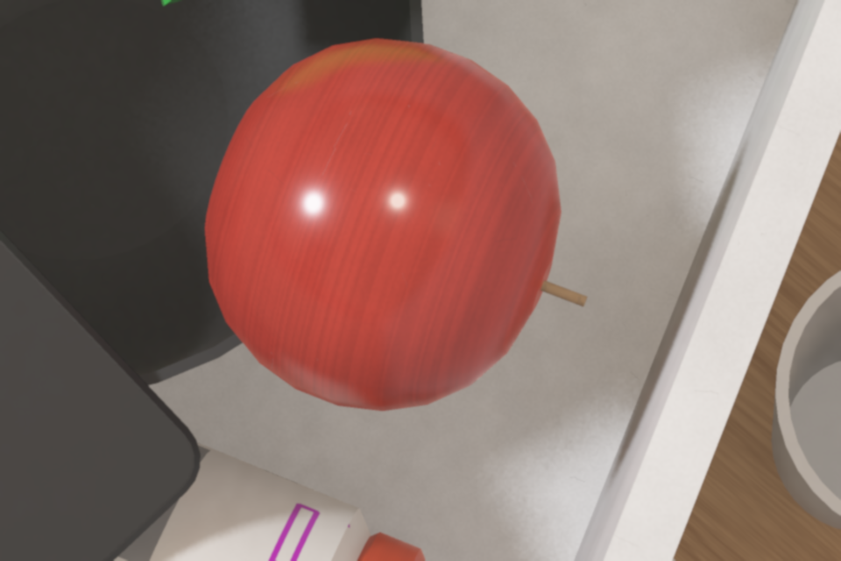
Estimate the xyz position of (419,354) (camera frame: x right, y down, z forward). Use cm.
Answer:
(0.0, 1.6, 64.9)

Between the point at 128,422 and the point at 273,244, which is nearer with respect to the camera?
the point at 273,244

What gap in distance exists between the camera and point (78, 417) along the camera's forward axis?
0.699 meters

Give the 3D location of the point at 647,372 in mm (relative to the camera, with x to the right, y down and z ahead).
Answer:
(61, 24, 808)

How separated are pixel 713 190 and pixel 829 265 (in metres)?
0.037

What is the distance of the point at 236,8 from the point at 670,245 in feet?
0.437

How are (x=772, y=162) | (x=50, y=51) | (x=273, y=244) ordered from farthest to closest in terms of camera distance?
1. (x=50, y=51)
2. (x=273, y=244)
3. (x=772, y=162)

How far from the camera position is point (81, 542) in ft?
2.299

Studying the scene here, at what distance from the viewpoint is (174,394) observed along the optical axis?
80.6 cm

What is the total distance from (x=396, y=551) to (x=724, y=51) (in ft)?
0.581

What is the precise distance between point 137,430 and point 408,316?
91mm

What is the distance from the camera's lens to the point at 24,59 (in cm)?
79.0

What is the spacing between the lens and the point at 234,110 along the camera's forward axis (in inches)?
30.74

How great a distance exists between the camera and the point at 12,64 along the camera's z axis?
790 millimetres

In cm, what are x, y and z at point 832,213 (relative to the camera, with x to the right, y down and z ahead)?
(11.2, -1.8, 81.8)

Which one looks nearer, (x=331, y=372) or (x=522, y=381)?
(x=331, y=372)

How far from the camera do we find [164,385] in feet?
2.646

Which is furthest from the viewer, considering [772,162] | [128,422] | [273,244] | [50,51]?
[50,51]

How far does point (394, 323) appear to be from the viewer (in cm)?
64.2

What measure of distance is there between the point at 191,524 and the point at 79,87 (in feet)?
0.432

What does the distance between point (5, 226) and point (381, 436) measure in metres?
0.115

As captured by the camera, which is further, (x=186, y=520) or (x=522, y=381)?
(x=522, y=381)

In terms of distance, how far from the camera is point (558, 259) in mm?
813
